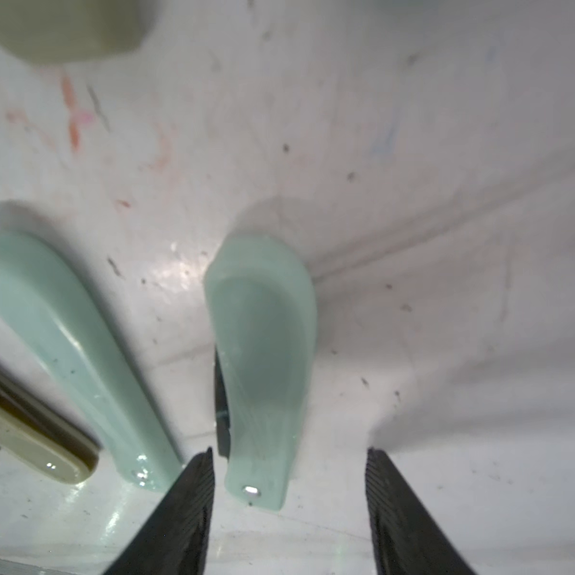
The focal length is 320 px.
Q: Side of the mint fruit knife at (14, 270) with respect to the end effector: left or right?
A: left
